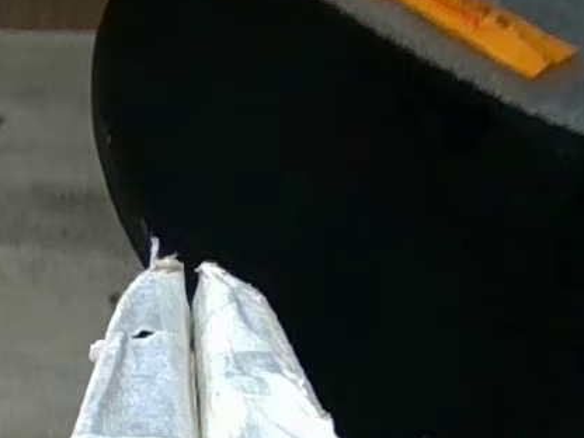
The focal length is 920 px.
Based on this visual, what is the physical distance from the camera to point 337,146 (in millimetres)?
580

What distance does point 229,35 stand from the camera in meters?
0.654

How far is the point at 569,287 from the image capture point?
1.710 feet

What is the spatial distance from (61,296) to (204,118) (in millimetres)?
504

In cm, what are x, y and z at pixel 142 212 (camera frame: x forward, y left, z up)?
(49.1, 8.1, 0.4)

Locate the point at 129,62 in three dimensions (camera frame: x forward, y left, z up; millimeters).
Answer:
(605, 108, 102)

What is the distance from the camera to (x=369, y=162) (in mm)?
574

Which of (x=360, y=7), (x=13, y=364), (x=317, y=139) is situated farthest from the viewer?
(x=13, y=364)

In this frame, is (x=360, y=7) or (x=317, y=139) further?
(x=360, y=7)

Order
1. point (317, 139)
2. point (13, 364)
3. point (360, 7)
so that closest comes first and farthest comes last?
point (317, 139)
point (360, 7)
point (13, 364)

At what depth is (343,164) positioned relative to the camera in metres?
0.566

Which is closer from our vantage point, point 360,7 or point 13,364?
point 360,7

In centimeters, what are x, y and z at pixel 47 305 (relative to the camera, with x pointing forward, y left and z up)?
(99.7, 27.6, -9.6)

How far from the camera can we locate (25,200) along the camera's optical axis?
1120 mm

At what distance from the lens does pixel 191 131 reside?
1.843 ft

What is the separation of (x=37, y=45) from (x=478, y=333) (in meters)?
1.062

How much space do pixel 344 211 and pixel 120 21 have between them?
22.4 cm

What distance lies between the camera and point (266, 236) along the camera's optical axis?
1.641 feet

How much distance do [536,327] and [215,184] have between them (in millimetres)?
186

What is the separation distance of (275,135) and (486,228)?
5.27 inches

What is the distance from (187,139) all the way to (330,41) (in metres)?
0.168

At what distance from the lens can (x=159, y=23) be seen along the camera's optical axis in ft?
2.132
